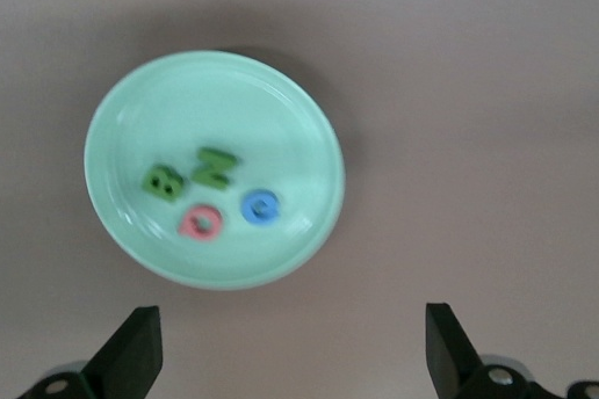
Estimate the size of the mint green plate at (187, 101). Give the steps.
True size ≈ 19.7 cm
Edge pixels: (85, 169), (343, 169)
Size in the image = 343 - 85 = 258 px
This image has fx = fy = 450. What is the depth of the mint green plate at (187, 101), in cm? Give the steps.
Distance from the camera = focal length · true size / size in the image = 450 · 19.7 / 258 = 34.4 cm
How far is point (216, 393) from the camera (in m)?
0.45
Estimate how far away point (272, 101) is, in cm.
34.9
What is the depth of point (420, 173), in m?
0.38
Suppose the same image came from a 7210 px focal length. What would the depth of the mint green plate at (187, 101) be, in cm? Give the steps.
Distance from the camera = focal length · true size / size in the image = 7210 · 19.7 / 258 = 550.5 cm
